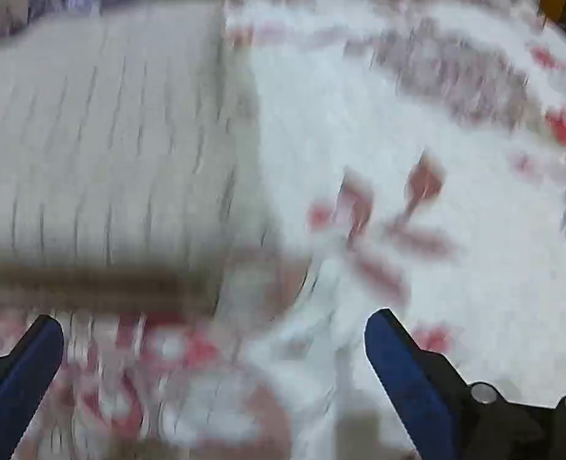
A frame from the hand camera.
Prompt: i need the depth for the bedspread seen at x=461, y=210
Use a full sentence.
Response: From the viewpoint of this photo, the bedspread seen at x=461, y=210 is 177 mm away.

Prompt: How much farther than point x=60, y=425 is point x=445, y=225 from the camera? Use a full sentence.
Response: How much farther point x=445, y=225 is than point x=60, y=425 from the camera: 58 mm.

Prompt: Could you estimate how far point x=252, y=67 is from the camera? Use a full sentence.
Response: The range from the camera to point x=252, y=67 is 232 mm.

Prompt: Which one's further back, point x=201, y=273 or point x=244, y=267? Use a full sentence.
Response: Between point x=201, y=273 and point x=244, y=267, the more distant from the lens is point x=244, y=267.

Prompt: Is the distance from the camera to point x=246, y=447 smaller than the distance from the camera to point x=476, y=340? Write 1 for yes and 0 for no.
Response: 1

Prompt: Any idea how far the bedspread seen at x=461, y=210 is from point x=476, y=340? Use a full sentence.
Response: In the real scene, the bedspread seen at x=461, y=210 and point x=476, y=340 are separated by 66 mm, point to point.

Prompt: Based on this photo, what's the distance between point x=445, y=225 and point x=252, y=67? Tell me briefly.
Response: Straight-line distance, point x=445, y=225 to point x=252, y=67: 154 mm.

